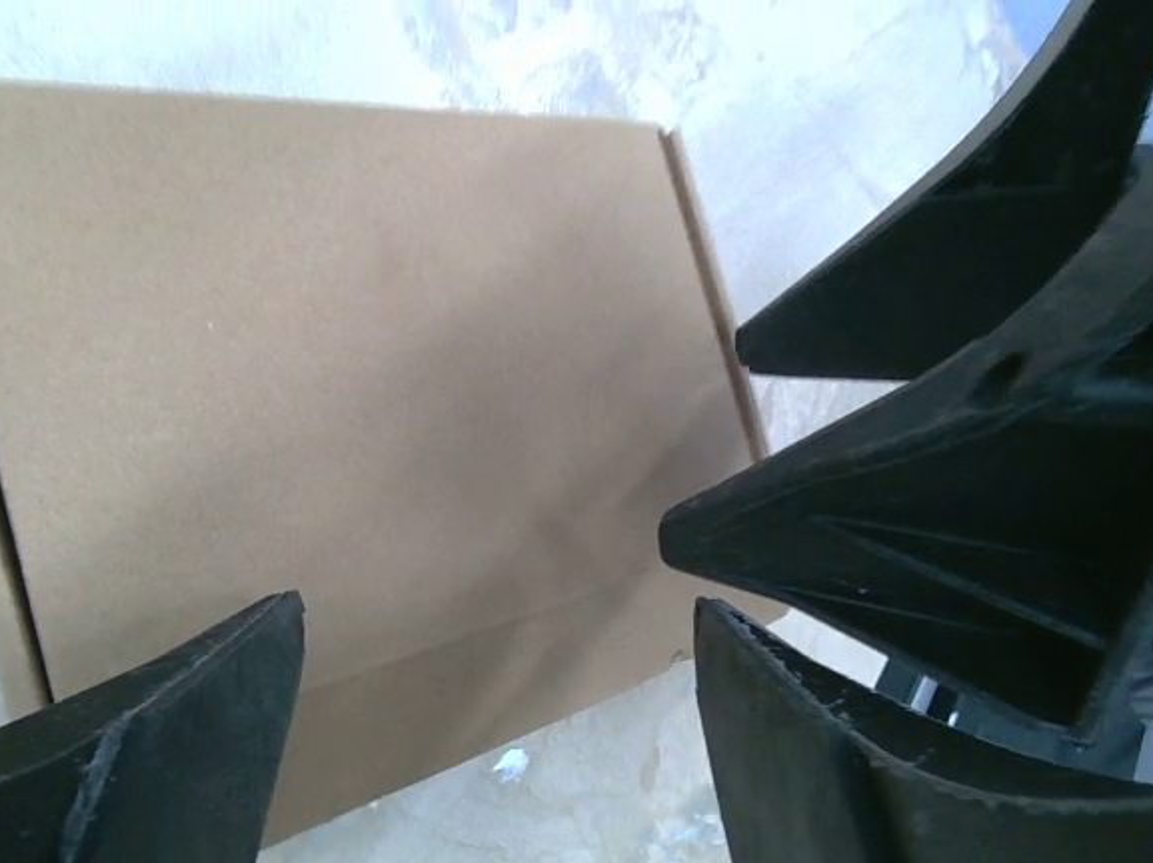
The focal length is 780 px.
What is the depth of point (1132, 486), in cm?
10.7
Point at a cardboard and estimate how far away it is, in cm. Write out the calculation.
Location: (390, 364)
Edge pixels: (292, 829), (339, 107)
Span in the image = sqrt((339 - 292)**2 + (829 - 107)**2) = 724 px
True span ~ 16.5 cm
Distance = focal length * true span / span in the image = 780 * 16.5 / 724 = 17.8 cm
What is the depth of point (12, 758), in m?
0.074
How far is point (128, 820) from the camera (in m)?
0.084
